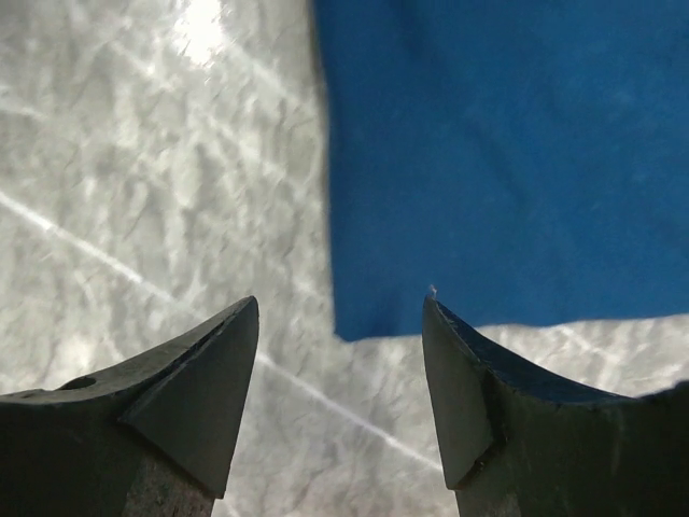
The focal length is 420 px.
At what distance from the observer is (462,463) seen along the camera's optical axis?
0.09 metres

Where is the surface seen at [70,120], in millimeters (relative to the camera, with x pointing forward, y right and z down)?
(170, -115, -55)

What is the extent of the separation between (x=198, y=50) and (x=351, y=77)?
0.204ft

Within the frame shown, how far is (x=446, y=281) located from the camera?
0.651 ft

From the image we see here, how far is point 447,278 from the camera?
0.650 ft

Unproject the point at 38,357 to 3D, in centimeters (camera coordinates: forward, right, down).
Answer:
(19.2, -14.4, 4.6)

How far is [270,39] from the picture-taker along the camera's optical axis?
17.0 centimetres

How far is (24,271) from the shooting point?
0.18 metres

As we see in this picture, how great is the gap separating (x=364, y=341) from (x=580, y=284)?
0.11 m

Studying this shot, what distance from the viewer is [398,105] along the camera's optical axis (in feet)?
0.58

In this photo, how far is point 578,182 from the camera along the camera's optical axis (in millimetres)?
192

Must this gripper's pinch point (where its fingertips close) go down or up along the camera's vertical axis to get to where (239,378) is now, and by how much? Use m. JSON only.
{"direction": "down", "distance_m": 0.018}

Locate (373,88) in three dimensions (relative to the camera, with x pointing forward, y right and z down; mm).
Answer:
(176, 8, -70)

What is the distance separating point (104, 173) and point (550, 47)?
19.4cm

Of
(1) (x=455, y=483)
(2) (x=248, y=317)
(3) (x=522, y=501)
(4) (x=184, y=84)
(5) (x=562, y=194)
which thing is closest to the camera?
(3) (x=522, y=501)

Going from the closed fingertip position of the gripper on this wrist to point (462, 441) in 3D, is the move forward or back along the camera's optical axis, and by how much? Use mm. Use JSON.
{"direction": "back", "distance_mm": 57}

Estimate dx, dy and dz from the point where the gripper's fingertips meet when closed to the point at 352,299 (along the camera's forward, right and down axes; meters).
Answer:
(0.048, 0.005, 0.002)

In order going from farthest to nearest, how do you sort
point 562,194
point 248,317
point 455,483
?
point 562,194, point 248,317, point 455,483

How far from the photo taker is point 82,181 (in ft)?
0.58

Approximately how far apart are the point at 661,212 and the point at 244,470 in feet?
0.79

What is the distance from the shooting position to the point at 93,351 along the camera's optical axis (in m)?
0.19

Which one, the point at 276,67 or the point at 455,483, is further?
the point at 276,67

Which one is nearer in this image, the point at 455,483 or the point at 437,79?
the point at 455,483

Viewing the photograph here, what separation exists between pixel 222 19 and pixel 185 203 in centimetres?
7.5

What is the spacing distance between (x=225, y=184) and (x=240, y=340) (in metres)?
0.08

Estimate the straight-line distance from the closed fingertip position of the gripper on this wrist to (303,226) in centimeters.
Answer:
5.3
